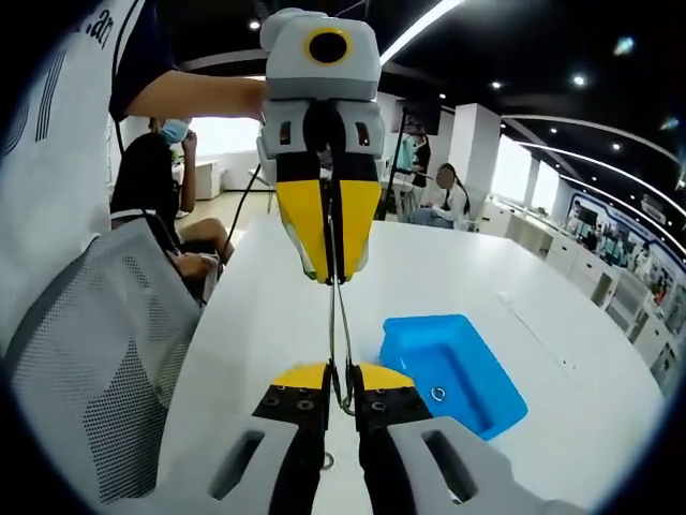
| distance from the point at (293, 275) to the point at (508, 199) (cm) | 553.3 |
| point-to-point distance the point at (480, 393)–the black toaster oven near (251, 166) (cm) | Not visible. |
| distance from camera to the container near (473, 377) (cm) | 22.2 |
